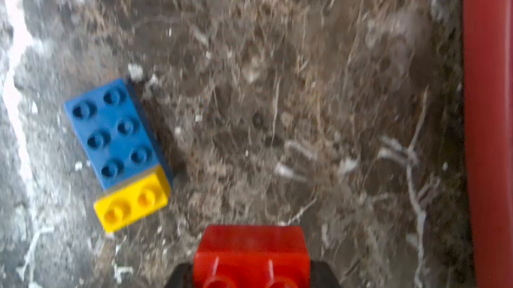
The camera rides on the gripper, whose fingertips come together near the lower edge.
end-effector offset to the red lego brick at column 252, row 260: left: 0.1 centimeters, then up: 1.5 centimeters, then back: 0.5 centimeters
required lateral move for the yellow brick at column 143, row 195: left
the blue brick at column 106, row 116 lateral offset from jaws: left: 7.8 centimeters
